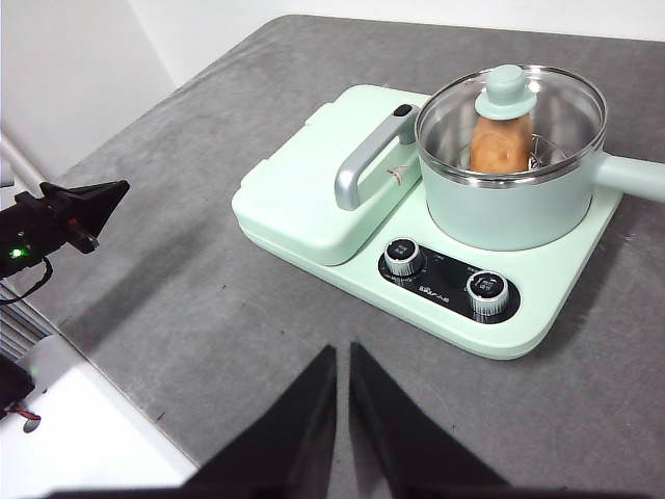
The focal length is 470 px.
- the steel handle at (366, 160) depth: 0.45 metres
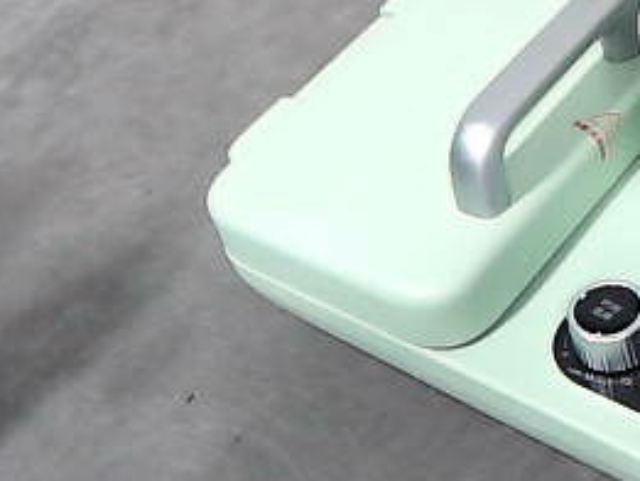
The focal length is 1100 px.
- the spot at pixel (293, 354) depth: 0.56 metres
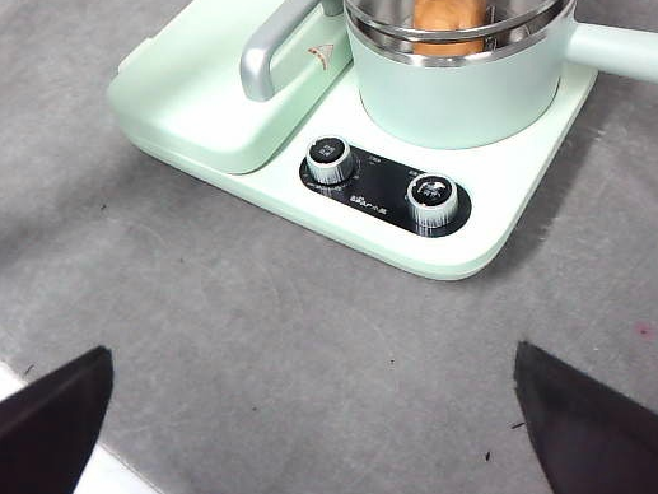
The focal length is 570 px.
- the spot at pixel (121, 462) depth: 0.40 metres
